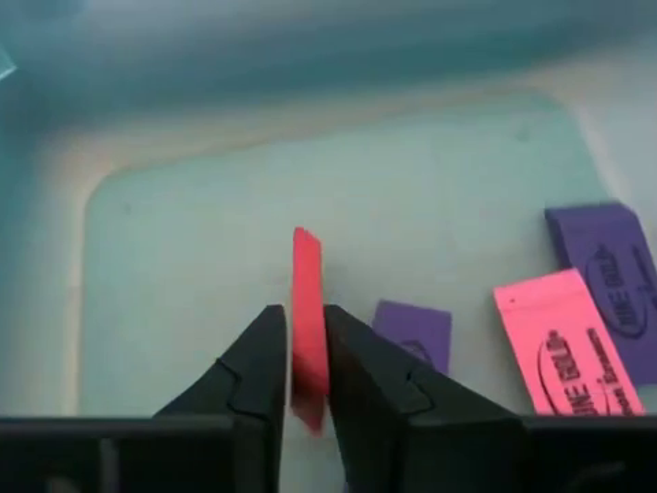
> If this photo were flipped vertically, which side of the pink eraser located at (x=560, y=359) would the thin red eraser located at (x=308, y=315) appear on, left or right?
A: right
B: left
B
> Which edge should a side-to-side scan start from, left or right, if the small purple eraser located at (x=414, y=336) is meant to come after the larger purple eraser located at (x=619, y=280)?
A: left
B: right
B
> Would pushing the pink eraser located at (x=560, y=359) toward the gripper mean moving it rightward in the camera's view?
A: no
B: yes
A
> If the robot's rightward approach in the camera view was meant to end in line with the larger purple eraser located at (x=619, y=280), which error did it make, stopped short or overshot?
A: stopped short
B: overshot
A
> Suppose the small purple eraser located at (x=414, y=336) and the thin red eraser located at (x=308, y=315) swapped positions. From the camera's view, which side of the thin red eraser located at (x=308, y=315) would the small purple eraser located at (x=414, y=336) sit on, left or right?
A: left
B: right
A
